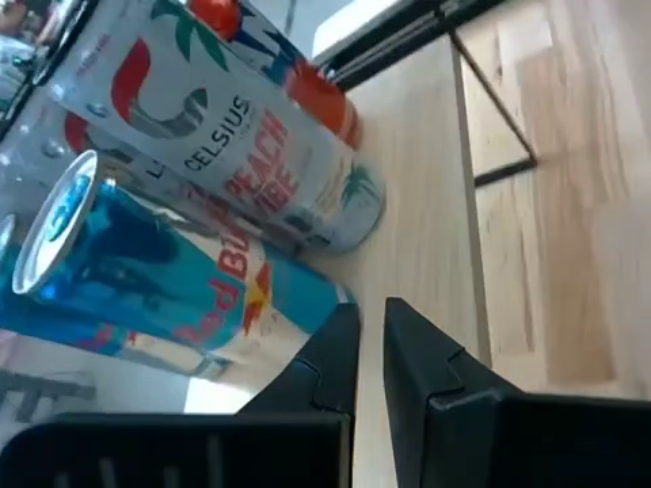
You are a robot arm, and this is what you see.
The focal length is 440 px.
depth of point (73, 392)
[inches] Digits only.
104.1
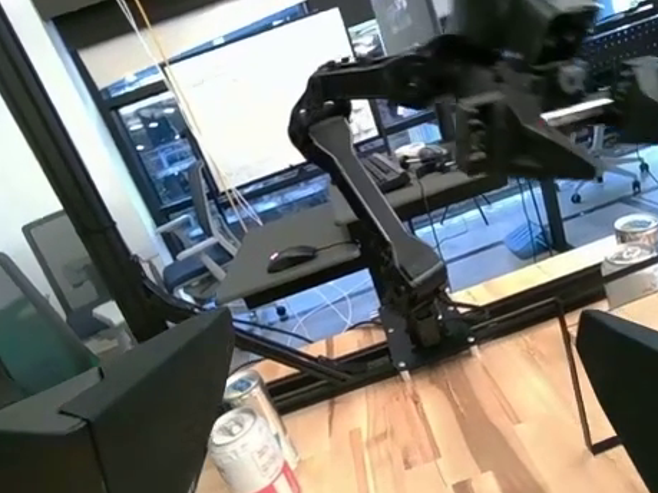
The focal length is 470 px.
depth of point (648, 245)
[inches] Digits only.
20.8
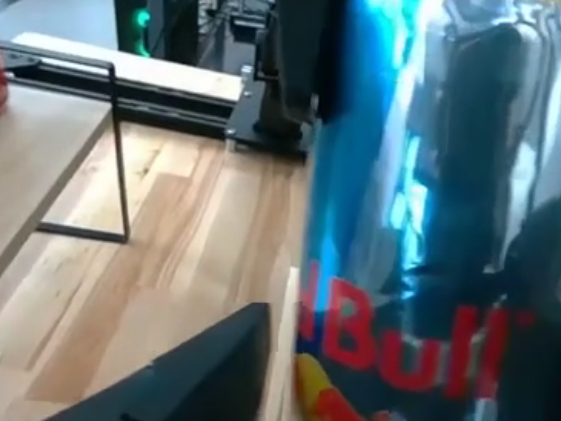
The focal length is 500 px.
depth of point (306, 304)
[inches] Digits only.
3.3
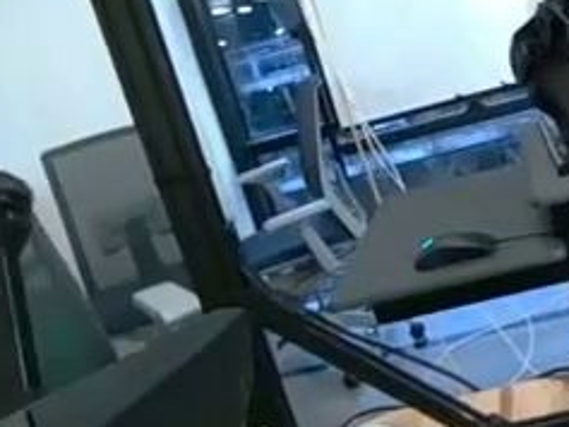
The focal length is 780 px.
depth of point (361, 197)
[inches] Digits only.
134.5
